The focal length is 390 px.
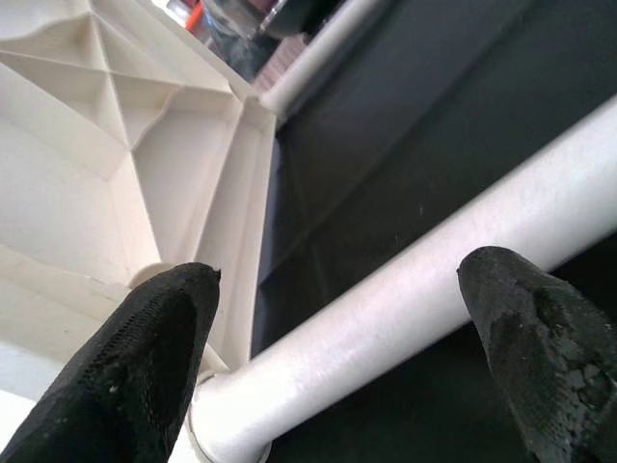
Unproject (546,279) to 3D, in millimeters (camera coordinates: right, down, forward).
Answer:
(45, 10, 75)

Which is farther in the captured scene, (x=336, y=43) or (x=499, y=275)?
(x=336, y=43)

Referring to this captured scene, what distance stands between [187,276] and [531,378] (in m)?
0.070

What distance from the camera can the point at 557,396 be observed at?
64 millimetres

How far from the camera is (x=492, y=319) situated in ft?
0.281

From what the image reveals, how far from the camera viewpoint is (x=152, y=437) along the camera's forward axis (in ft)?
0.219

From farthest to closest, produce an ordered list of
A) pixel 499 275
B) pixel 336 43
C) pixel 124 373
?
1. pixel 336 43
2. pixel 499 275
3. pixel 124 373

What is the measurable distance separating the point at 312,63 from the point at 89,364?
525 mm

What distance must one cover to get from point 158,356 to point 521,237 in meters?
0.121

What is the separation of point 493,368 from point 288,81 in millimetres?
506

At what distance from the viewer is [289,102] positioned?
545mm

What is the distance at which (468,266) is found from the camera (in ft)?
0.327

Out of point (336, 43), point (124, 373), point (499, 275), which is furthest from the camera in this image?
point (336, 43)

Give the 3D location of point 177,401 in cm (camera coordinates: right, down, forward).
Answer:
(-2.5, 3.3, 7.5)

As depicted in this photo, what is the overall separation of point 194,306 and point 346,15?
0.516m

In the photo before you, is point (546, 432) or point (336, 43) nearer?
point (546, 432)

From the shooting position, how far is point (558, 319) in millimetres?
65

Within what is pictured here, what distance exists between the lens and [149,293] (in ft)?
0.251

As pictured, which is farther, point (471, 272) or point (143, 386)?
point (471, 272)

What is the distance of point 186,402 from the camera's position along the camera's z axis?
3.38 inches

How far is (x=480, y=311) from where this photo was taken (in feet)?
0.300

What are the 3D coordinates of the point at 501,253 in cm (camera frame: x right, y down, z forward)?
(4.4, 0.6, 9.0)

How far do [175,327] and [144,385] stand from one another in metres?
0.012
